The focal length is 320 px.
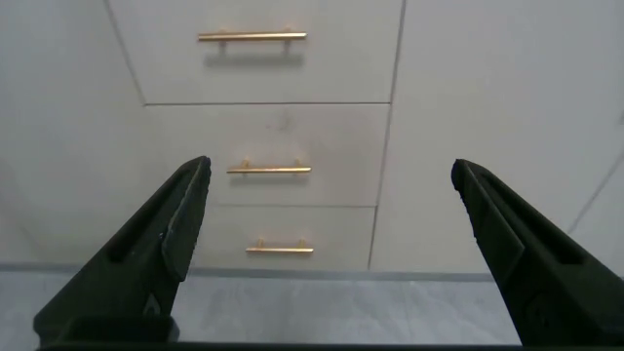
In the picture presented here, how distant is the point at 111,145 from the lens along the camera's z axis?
58.3 centimetres

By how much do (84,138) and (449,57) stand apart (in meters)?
0.63

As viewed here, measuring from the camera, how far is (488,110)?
19.69 inches

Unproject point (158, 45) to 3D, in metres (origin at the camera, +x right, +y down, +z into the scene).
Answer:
(-0.220, -0.187, 0.459)

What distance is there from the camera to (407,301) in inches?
30.30

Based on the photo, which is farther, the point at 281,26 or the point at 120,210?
the point at 120,210

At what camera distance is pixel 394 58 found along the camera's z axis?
17.92 inches

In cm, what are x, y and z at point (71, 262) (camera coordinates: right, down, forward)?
(-65.0, 24.1, 86.2)

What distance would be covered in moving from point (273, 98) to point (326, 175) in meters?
0.18

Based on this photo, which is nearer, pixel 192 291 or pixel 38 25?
pixel 38 25

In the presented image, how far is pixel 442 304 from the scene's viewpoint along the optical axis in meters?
0.76

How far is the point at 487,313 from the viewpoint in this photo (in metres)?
0.74

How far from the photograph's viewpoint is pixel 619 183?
585 mm

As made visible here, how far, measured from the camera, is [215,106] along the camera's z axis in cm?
51.7

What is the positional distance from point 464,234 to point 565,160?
0.23 m

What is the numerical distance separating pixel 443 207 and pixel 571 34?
0.34 metres

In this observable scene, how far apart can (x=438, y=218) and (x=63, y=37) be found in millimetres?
716

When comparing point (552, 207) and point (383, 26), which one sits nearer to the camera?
point (383, 26)

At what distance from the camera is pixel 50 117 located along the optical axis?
0.55 meters

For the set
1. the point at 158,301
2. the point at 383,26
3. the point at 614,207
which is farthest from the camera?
the point at 614,207

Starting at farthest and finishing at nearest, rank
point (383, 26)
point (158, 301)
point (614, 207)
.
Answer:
point (614, 207)
point (383, 26)
point (158, 301)

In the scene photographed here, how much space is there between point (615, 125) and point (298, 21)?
528 mm

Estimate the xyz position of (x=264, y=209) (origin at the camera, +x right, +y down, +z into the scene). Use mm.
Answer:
(-95, 72, 663)
